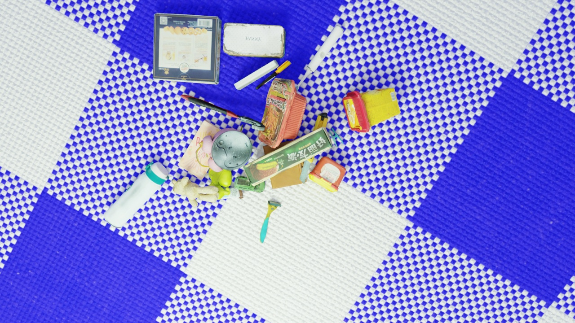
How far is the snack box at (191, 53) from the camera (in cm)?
116.1
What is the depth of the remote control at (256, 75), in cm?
115.7
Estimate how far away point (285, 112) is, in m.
1.090
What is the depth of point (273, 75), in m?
1.165
